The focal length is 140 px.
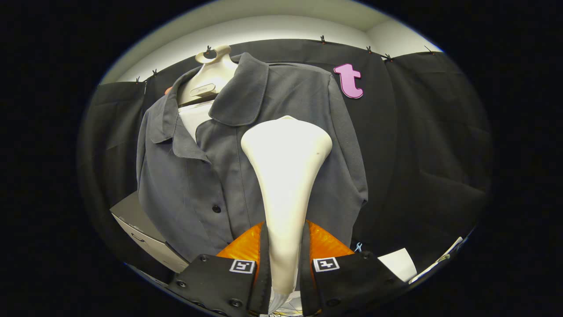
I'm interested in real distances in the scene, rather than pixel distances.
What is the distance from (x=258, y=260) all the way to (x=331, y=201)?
0.537ft

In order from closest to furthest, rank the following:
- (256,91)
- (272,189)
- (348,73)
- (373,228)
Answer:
(272,189) < (256,91) < (348,73) < (373,228)

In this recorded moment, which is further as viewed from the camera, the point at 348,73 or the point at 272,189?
the point at 348,73

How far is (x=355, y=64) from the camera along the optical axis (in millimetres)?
675

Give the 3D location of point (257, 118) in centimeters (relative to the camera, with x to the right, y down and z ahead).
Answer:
(-4.1, -7.1, 19.6)

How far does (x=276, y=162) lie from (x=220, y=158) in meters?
0.104

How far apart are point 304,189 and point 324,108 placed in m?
0.144

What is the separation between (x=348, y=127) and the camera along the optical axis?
0.640 feet

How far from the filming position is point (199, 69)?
19.6 cm

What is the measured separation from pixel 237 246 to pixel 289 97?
21.9 cm

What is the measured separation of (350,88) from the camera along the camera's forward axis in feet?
2.370

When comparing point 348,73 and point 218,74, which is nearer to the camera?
point 218,74

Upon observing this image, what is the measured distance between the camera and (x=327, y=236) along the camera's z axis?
97mm

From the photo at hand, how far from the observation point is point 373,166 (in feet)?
2.683

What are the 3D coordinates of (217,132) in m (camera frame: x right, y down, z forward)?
(-0.102, -0.048, 0.191)

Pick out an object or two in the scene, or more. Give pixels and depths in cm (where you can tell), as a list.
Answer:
- cream mannequin form (210, 72): 19.9 cm
- white garment steamer (285, 176): 12.4 cm
- grey drawer cabinet (143, 231)
- grey collared shirt (246, 176)

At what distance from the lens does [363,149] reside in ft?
2.631

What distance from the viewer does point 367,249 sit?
40.50 inches
